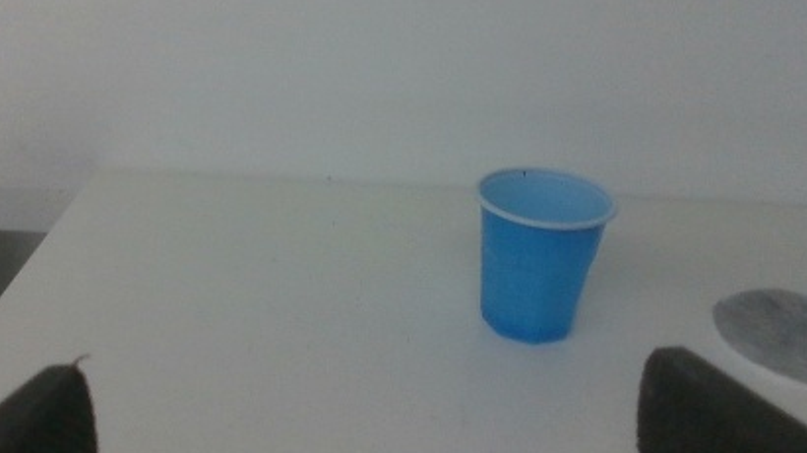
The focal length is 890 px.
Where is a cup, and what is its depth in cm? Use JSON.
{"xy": [542, 251], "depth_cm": 44.1}
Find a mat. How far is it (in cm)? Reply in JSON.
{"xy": [806, 337], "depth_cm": 47.6}
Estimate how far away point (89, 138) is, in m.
0.653
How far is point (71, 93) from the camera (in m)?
0.637
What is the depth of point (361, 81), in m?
0.620
